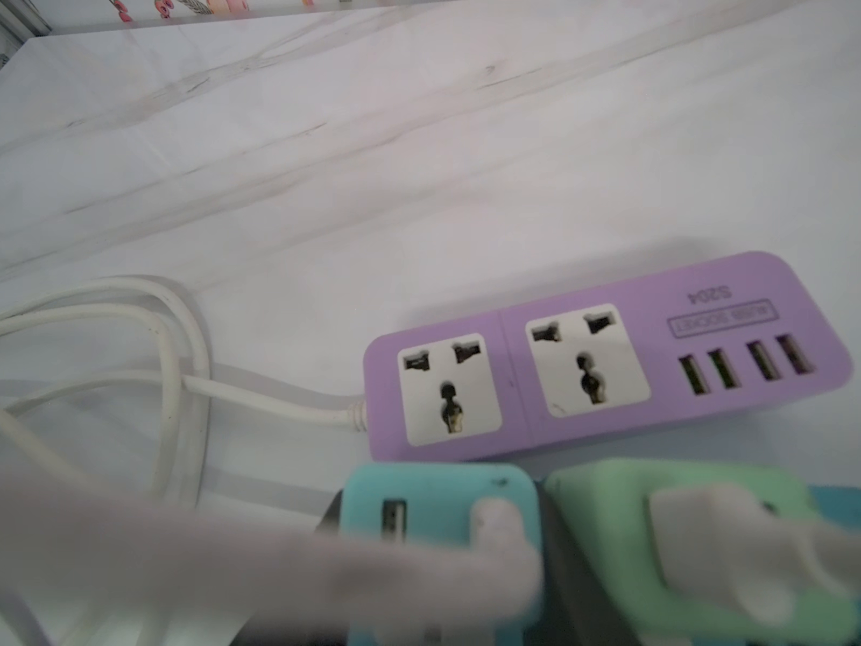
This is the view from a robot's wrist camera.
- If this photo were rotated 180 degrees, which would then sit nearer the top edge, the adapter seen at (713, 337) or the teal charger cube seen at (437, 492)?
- The teal charger cube
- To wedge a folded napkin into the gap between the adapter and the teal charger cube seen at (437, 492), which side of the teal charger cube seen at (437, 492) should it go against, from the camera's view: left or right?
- Right
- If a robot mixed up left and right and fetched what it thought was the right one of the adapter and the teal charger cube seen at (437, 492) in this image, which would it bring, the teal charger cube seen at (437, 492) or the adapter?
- The teal charger cube
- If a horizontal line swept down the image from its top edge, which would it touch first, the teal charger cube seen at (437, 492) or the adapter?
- The adapter
